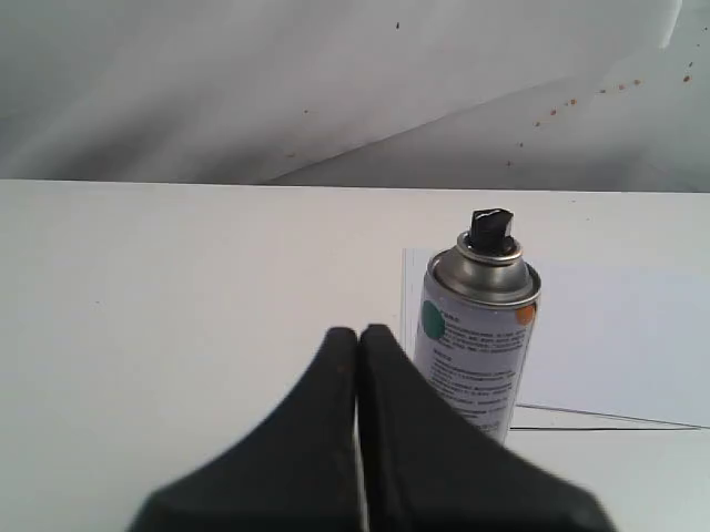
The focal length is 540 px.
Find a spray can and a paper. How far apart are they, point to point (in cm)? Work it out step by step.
Spray can: at (479, 334), depth ≈ 26.9 cm
Paper: at (621, 334), depth ≈ 46.5 cm
Offset across the image ≈ 16.8 cm
Depth offset = 46.5 − 26.9 = 19.6 cm
Distance = √(offset across the image² + depth offset²) = √(16.8² + 19.6²) = 25.8 cm
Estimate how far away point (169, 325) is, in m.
0.45
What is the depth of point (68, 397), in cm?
37.4
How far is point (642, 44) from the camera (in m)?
0.74
